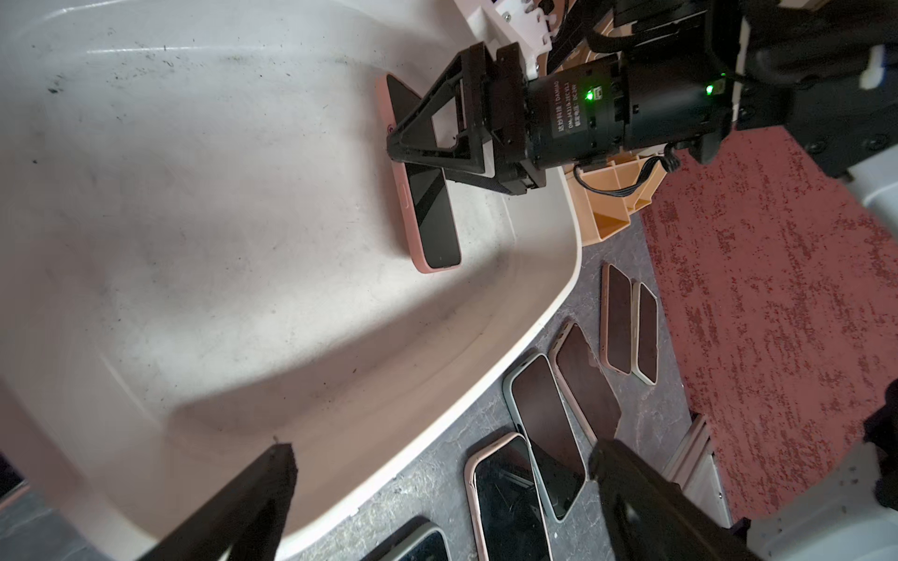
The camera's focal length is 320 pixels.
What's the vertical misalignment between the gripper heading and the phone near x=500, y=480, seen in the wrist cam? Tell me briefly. That's 18.9 cm down, gripper frame.
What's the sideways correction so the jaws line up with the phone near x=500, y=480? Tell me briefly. For the phone near x=500, y=480: 4.9 cm to the right.
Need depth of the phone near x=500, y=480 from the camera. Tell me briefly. Maybe 28.0 cm.
